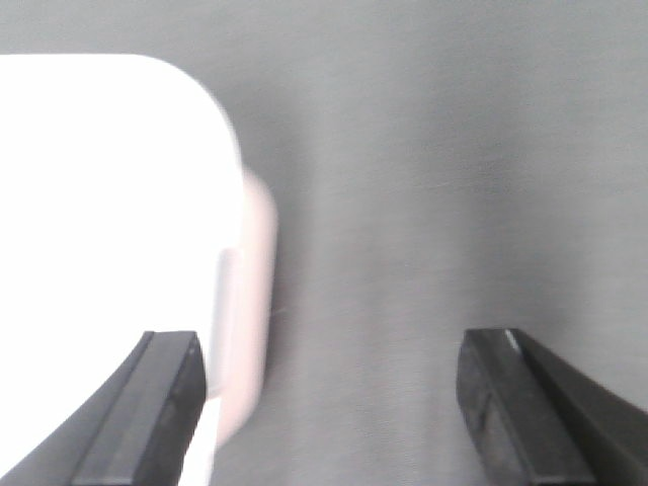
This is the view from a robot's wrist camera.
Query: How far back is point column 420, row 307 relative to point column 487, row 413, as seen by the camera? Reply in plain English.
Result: The front-to-back separation from point column 487, row 413 back to point column 420, row 307 is 23.4 centimeters.
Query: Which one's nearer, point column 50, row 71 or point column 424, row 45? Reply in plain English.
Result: In the depth comparison of point column 50, row 71 and point column 424, row 45, the closer one is point column 50, row 71.
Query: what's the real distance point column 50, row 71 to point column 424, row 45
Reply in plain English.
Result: Taking depth into account, point column 50, row 71 and point column 424, row 45 are 23.7 centimeters apart.
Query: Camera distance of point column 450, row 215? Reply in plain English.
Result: The distance from the camera to point column 450, row 215 is 33.2 centimeters.
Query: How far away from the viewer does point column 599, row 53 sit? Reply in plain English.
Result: In this image, the depth of point column 599, row 53 is roughly 32.6 centimeters.
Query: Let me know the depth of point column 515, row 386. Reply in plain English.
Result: From the lens, point column 515, row 386 is about 9.5 centimeters away.
